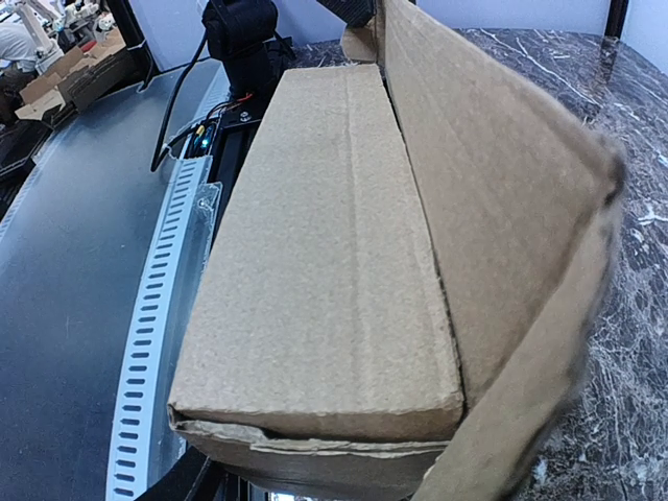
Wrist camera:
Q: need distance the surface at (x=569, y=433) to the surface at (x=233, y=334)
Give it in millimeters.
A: 226
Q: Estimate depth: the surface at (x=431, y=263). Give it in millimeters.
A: 70
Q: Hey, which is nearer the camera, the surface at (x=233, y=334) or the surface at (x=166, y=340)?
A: surface at (x=233, y=334)
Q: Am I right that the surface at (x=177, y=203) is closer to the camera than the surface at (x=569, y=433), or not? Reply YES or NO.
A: NO
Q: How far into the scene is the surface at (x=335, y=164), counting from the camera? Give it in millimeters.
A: 99
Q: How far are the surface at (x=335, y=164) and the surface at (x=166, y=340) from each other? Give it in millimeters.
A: 223
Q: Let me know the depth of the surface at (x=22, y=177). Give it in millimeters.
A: 491
